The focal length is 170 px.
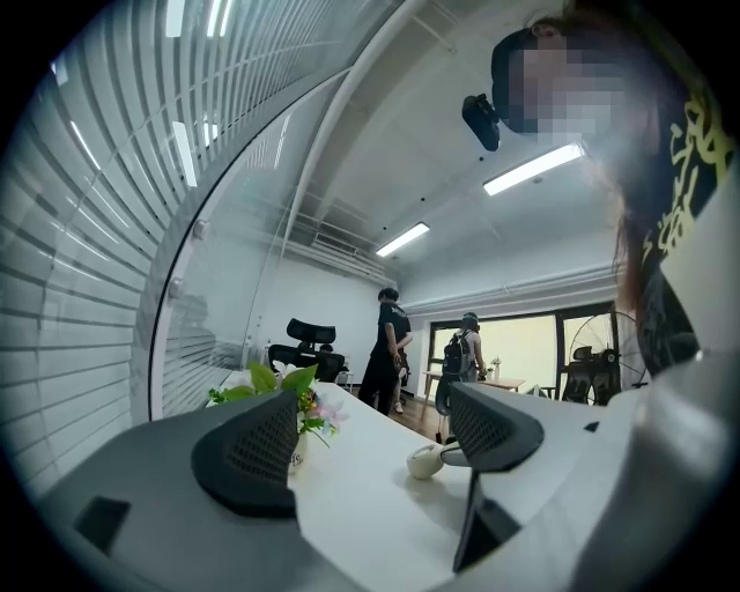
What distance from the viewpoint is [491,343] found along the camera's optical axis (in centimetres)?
245.1

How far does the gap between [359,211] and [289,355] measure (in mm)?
2668

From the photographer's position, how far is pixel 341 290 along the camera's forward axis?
3.80 m

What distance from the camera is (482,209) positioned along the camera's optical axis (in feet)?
7.41

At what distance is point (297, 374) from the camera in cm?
26.8

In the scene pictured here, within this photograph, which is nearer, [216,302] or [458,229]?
[216,302]

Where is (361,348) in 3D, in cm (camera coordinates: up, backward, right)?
(-114.0, -381.2, -19.4)

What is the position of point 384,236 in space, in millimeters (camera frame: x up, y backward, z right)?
(1254, -3450, 294)

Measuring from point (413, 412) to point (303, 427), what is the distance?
9.755 ft

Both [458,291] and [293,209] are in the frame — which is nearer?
[293,209]

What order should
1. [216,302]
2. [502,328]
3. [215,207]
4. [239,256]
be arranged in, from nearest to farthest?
1. [215,207]
2. [216,302]
3. [239,256]
4. [502,328]

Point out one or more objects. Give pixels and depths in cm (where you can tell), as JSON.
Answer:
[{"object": "office chair", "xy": [306, 339], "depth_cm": 113.3}, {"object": "flower pot", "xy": [298, 454], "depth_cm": 23.0}, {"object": "fan", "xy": [424, 464]}]

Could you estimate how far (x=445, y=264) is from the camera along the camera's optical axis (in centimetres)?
338.9

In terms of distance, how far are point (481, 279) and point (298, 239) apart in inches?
140.03

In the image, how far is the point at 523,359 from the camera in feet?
6.60

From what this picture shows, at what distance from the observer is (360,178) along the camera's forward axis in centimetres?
225.2

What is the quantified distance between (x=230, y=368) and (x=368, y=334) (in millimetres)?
3338

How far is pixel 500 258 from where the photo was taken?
8.180ft
